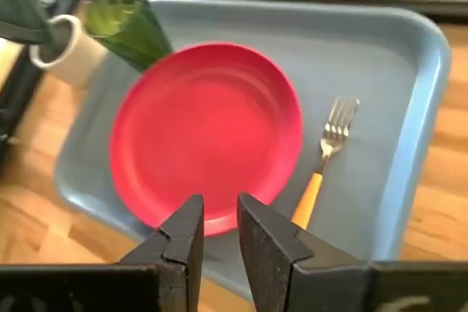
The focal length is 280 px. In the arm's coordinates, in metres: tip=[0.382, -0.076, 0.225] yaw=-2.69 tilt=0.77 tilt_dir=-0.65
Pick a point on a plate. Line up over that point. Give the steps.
Plate: at (208, 130)
Spot straight below the gripper: (291, 233)
Gap right in the image ≈ -0.092 m
Gap up in the image ≈ 0.134 m
Image right, in the arm's axes = (cos(yaw), sin(yaw)) = (cos(-2.69), sin(-2.69)) = (-0.900, -0.436)
Image up, in the arm's axes = (-sin(yaw), cos(yaw)) = (0.436, -0.900)
Move = gap right * image right + gap up * image up = -0.092 * (-0.900, -0.436) + 0.134 * (0.436, -0.900) = (0.141, -0.080) m
Target = tip + move = (0.382, -0.076) + (0.141, -0.080) = (0.523, -0.156) m
Distance to move = sqrt(0.141^2 + (-0.080)^2) = 0.162 m
Lined up before the move (within 0.02 m)? 0.162 >= 0.02, so no
